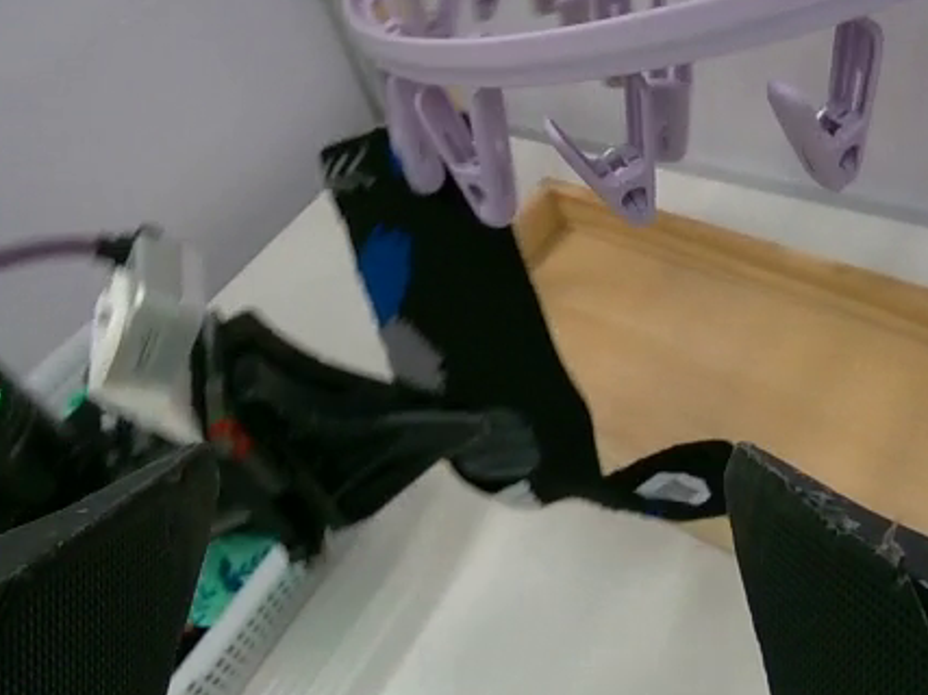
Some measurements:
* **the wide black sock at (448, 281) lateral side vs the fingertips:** left
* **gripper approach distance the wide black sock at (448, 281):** 18.0 cm
